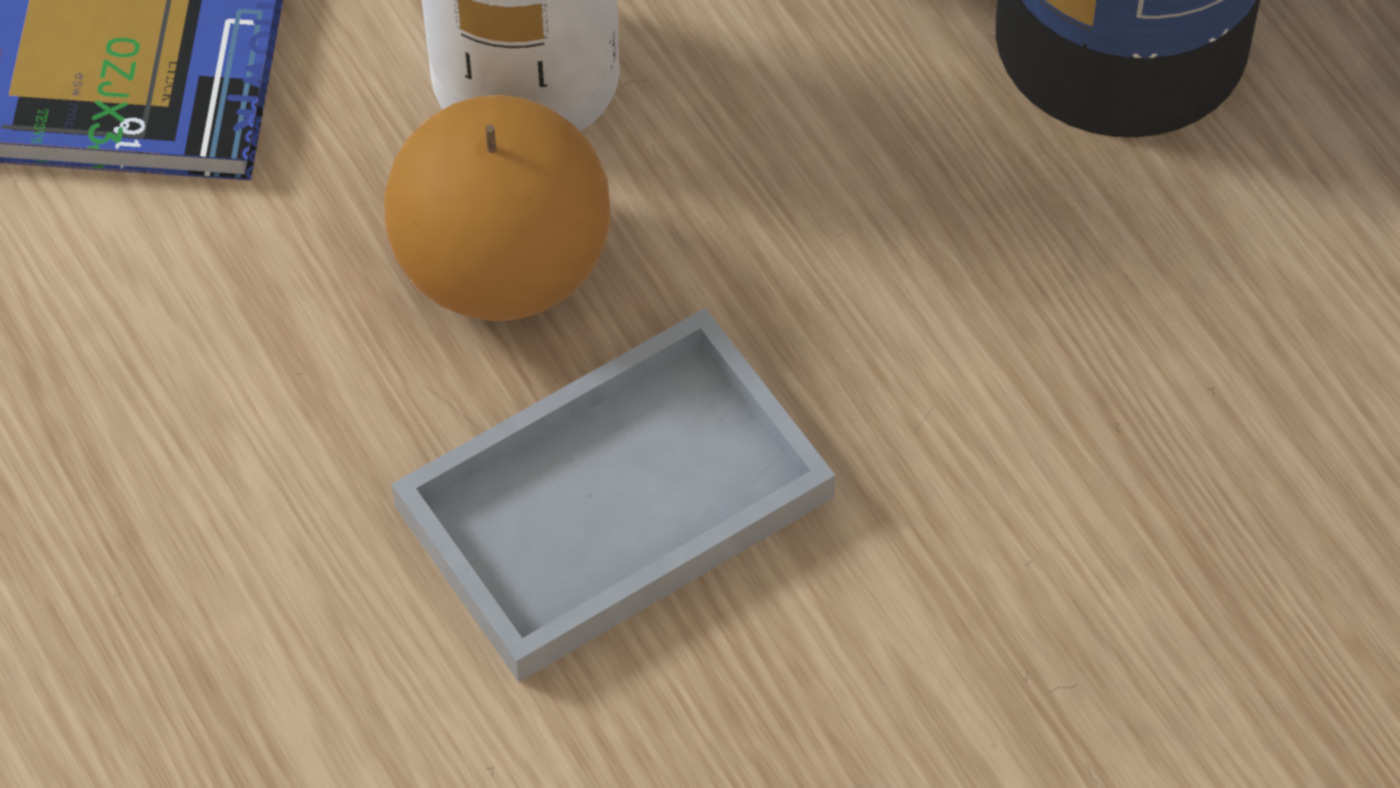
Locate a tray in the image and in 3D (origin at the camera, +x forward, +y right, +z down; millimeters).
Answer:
[612,493], at (1028, -24, 27)

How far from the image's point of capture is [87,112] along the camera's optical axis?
1.084 meters

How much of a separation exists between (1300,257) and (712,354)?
6.80 inches

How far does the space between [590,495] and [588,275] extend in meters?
0.063

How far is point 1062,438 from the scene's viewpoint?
40.94 inches

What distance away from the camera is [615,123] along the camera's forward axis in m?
1.095

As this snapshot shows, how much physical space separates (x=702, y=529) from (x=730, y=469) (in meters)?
0.020

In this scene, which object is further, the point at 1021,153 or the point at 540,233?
the point at 1021,153

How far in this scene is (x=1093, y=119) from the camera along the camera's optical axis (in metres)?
1.086

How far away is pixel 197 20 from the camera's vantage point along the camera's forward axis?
1.101 m

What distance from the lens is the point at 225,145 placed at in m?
1.078

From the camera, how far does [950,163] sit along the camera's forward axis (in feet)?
3.567

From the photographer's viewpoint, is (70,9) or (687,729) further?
(70,9)

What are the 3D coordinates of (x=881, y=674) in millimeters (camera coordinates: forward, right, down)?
(1003, 49, 75)

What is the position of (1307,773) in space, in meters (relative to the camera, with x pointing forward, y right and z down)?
(0.988, 0.161, 0.100)

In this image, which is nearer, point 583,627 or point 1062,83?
point 583,627

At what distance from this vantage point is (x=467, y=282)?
1.023 meters
